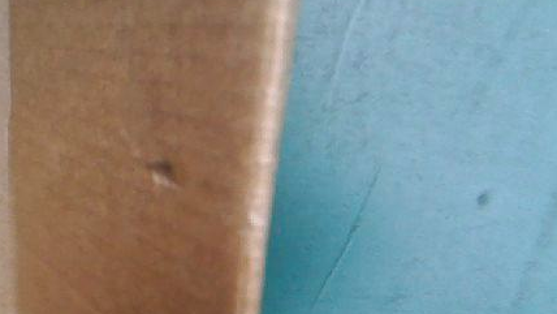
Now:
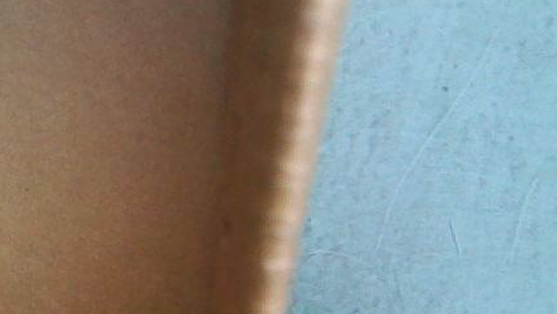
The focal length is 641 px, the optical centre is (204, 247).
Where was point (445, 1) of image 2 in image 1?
out of view
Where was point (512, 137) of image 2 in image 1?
out of view
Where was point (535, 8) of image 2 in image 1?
out of view
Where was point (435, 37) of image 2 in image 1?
out of view
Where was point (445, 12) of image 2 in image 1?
out of view
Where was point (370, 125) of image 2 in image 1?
out of view
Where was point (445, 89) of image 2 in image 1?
out of view
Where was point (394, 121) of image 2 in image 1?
out of view
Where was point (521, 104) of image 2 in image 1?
out of view
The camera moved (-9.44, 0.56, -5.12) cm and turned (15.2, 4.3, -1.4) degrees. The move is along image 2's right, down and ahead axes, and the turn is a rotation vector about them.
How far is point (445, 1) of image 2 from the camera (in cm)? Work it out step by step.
In image 1: out of view, so can't triangulate
Estimated depth ≈ 25.0 cm
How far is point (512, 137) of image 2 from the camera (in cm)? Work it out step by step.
In image 1: out of view, so can't triangulate
Estimated depth ≈ 24.8 cm
